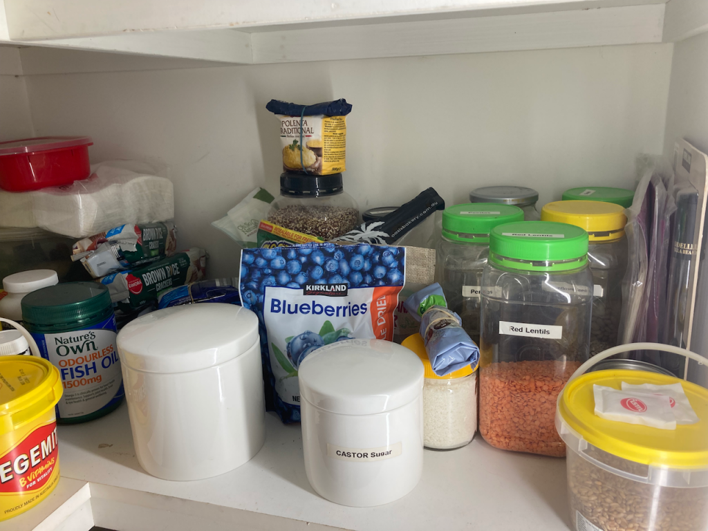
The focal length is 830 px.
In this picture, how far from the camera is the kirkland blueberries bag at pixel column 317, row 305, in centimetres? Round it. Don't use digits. ninety-six centimetres
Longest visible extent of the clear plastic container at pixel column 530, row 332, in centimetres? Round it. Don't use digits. twenty-five centimetres
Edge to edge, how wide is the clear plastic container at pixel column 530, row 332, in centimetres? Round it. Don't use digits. eleven centimetres
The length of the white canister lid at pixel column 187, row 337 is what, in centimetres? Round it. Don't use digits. fifteen centimetres
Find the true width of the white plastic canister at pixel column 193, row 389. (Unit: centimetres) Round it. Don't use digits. fourteen centimetres
